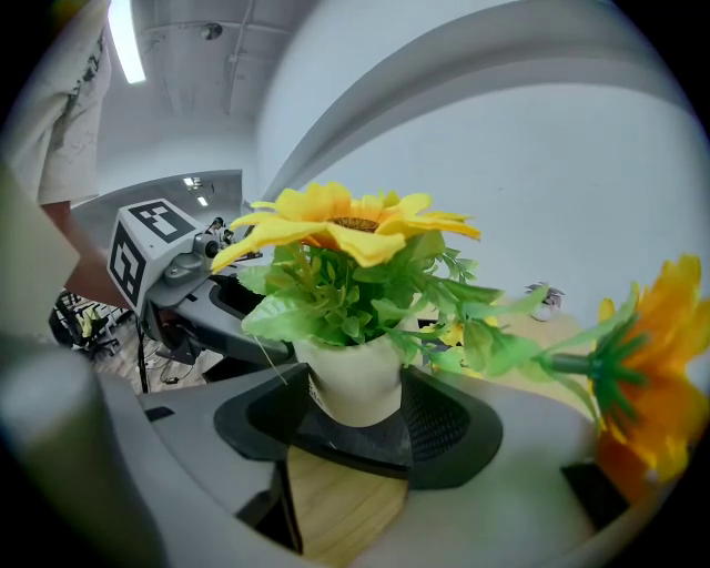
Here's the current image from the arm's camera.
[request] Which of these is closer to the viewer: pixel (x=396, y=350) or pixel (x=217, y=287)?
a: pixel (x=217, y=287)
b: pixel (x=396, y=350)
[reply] b
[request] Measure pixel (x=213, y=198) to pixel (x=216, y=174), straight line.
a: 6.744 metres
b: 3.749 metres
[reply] b
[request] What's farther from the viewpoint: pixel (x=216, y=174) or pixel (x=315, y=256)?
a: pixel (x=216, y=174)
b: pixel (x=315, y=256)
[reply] a
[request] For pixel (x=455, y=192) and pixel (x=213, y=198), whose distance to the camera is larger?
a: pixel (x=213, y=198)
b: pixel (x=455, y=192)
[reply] a
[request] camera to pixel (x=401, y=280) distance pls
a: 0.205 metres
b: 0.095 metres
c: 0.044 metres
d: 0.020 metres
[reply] b
